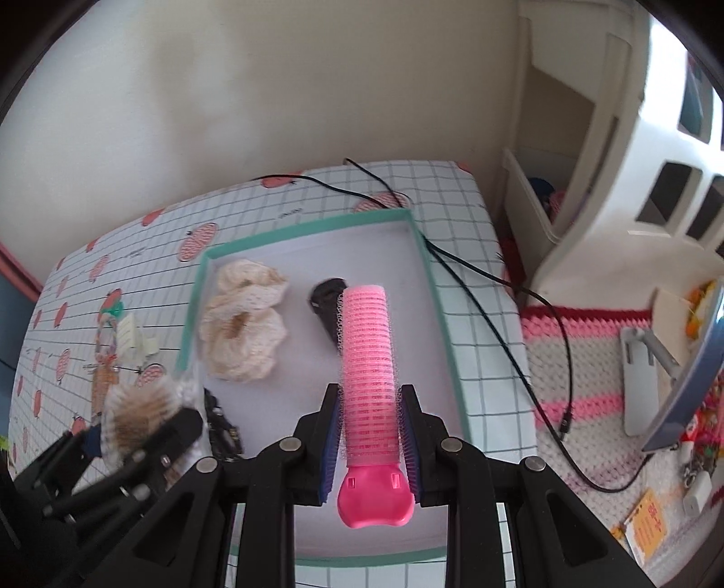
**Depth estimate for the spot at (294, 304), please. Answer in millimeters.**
253 mm

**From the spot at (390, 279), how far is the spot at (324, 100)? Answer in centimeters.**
31.2 cm

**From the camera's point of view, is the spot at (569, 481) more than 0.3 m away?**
no

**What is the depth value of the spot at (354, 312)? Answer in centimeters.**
12.6 cm

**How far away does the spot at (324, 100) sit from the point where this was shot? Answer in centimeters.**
32.0 cm

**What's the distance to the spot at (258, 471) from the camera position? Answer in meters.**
0.063 m

